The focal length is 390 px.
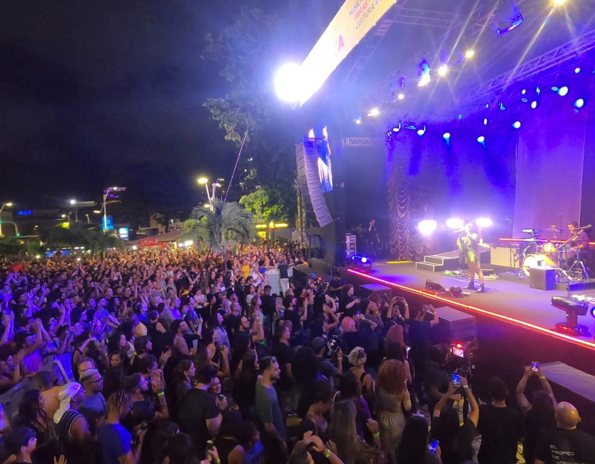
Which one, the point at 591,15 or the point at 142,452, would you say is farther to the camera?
the point at 591,15

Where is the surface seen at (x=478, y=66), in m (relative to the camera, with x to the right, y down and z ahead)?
(4.70, -4.30, 10.08)

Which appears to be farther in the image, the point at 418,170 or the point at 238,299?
the point at 418,170

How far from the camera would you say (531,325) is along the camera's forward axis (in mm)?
5609

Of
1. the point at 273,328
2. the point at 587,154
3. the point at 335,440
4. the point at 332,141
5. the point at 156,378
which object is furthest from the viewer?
the point at 332,141

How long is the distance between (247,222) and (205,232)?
4.75ft

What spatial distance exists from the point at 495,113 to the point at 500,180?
2935 millimetres

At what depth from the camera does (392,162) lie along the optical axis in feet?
49.2

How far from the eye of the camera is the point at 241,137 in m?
18.8

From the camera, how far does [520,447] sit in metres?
4.24

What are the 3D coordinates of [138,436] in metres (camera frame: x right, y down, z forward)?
(-1.16, 1.49, 2.83)

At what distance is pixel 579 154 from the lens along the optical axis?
10711 millimetres

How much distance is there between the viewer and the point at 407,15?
605 centimetres

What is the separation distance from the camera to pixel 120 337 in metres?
4.32

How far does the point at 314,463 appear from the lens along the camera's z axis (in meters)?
2.38

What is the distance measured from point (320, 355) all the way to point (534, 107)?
10.5 meters

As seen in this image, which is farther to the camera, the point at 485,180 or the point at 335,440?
the point at 485,180

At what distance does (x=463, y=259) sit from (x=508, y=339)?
193 inches

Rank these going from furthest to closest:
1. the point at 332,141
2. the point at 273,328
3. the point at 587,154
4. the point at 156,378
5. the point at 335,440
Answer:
the point at 332,141, the point at 587,154, the point at 273,328, the point at 156,378, the point at 335,440

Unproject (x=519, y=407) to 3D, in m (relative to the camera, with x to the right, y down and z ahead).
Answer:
(2.03, 1.60, 3.55)

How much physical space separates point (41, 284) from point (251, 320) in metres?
6.99

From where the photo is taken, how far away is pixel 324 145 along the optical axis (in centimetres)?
1414

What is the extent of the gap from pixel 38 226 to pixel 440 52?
54339 mm
